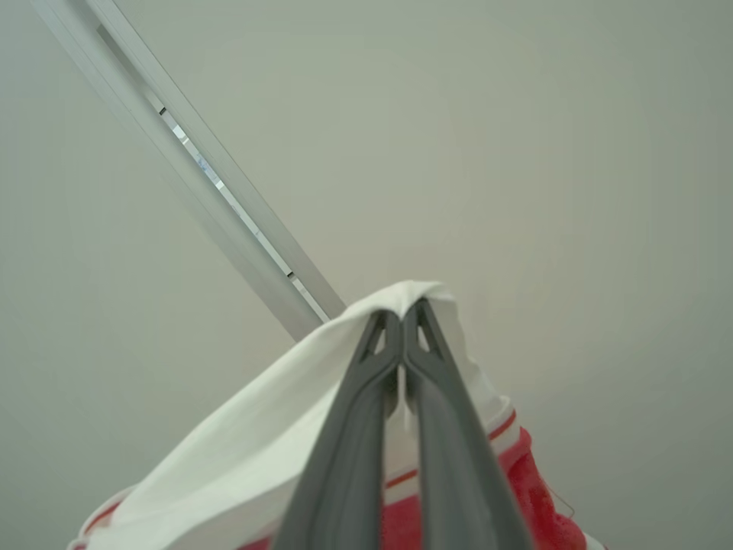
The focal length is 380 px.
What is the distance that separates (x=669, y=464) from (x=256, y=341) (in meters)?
0.497

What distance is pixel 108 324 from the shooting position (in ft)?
1.761

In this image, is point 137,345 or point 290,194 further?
point 137,345

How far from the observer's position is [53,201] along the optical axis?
498mm

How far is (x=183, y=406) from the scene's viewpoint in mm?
543

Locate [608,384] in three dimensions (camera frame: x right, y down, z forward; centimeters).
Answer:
(25.8, 11.7, 38.2)

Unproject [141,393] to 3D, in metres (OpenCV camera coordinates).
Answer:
(-0.322, 0.171, 0.555)

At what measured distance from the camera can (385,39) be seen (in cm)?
37.2

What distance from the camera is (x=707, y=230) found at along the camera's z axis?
323 mm

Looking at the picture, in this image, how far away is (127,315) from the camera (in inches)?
20.70

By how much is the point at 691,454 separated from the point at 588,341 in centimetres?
17.1

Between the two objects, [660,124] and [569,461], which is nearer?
[660,124]

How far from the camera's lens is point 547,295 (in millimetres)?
379

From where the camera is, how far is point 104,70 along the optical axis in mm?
415

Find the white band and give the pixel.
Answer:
(259, 451)

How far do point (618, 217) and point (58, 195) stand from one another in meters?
0.654

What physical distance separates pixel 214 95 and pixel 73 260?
301 mm

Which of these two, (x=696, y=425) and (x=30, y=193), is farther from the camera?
(x=30, y=193)
